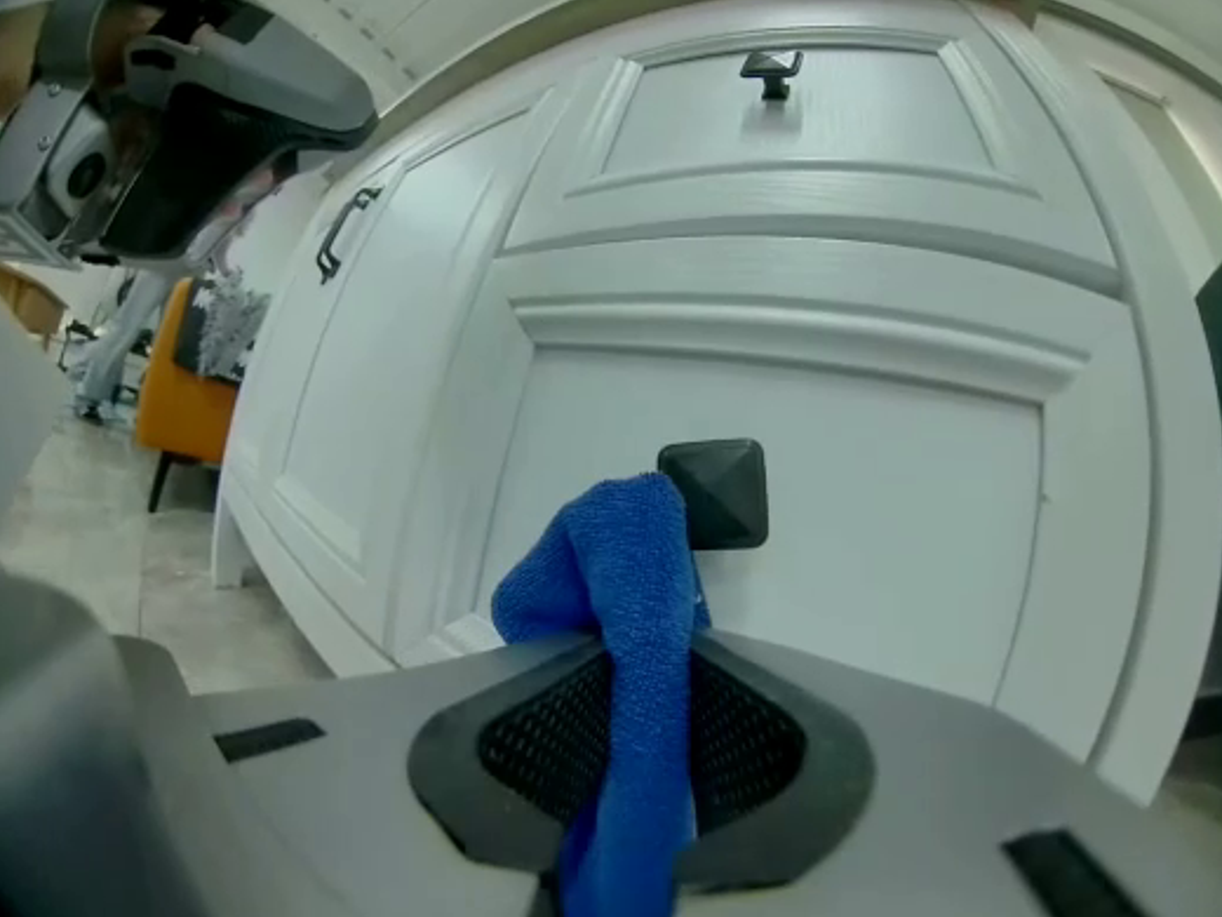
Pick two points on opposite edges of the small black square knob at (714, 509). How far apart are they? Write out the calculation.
True span ~ 3.0 cm
Opposite edges: (709, 440), (717, 550)
Span in the image = sqrt((717 - 709)**2 + (550 - 440)**2) = 110 px
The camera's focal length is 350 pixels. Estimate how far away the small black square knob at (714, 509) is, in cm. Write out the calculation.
Distance from the camera = focal length * true span / span in the image = 350 * 3.0 / 110 = 9.5 cm
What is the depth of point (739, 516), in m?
0.092
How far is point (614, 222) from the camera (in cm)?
14.4
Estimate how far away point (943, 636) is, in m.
0.081
